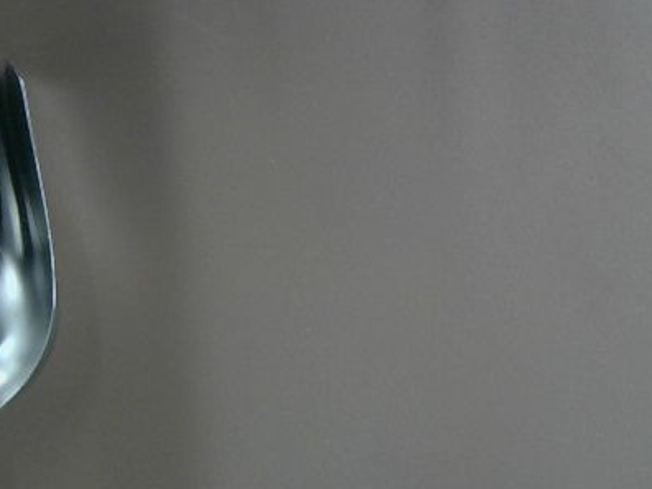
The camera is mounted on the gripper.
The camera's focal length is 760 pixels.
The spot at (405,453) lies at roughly 34.2 centimetres from the camera.
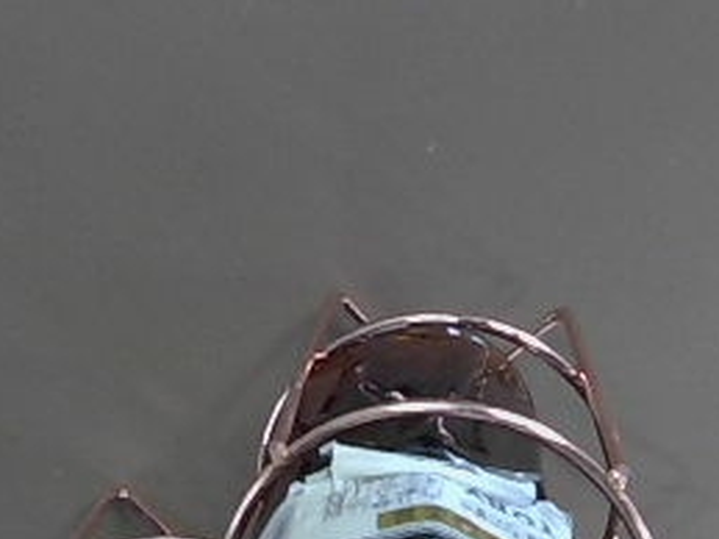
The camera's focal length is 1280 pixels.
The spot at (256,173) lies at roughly 34.6 centimetres from the camera.
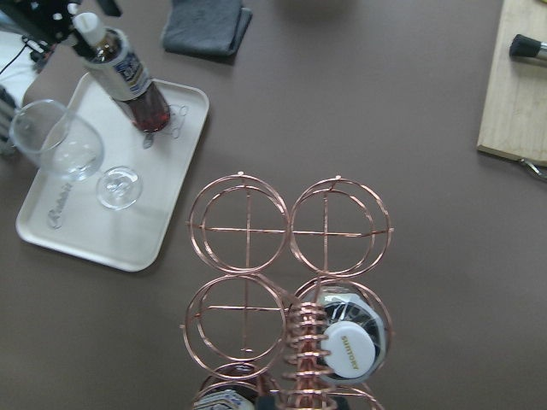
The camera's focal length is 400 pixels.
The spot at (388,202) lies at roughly 55.7 centimetres from the camera.
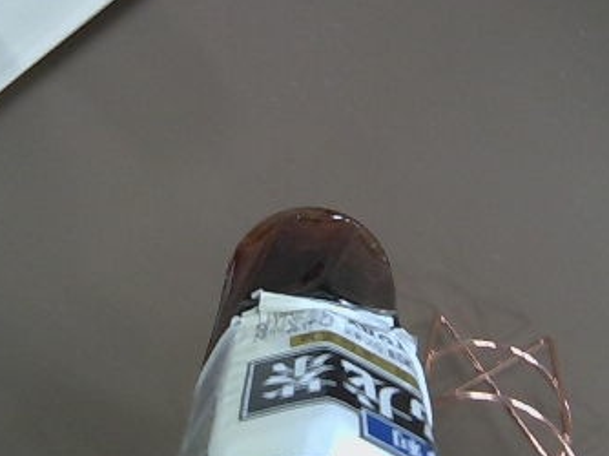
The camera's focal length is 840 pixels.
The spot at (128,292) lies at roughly 52.5 centimetres from the camera.
